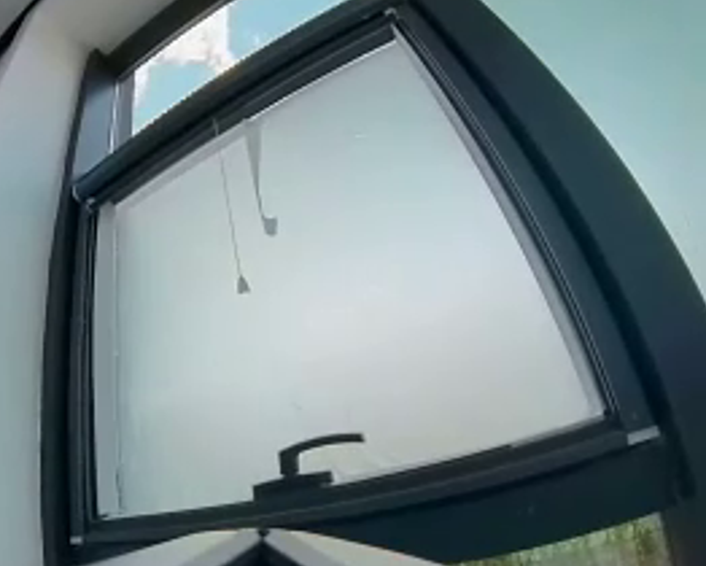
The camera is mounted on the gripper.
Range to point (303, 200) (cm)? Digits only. 68.9
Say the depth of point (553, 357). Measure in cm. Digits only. 47.6
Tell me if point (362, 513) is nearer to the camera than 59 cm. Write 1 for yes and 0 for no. 1
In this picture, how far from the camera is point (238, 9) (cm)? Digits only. 110.2
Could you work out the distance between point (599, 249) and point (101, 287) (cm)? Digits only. 85.7
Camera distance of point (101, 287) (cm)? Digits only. 75.3
